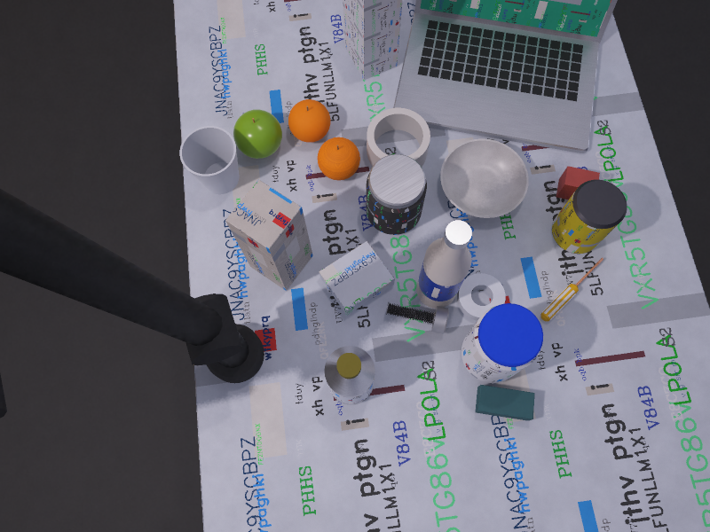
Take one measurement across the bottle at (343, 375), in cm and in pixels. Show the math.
Actual span ≈ 6.1 cm
Edges: (325, 375), (374, 375)
Span in the image = 374 − 325 = 49 px
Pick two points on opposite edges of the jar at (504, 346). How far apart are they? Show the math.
Actual span ≈ 7.8 cm
Edges: (478, 320), (524, 366)
Span in the image = √((524 − 478)² + (366 − 320)²) = 65 px
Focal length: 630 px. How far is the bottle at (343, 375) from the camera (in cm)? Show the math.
Distance = focal length × actual span / span in the image = 630 × 6.1 / 49 = 78.4 cm
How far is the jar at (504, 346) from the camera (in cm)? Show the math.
Distance = focal length × actual span / span in the image = 630 × 7.8 / 65 = 75.6 cm
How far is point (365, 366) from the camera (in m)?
0.78
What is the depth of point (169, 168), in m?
1.81
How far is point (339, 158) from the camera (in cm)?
94.4
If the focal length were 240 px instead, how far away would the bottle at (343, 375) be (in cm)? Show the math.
Distance = focal length × actual span / span in the image = 240 × 6.1 / 49 = 29.9 cm
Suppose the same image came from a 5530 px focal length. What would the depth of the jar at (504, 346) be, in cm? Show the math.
Distance = focal length × actual span / span in the image = 5530 × 7.8 / 65 = 663.6 cm
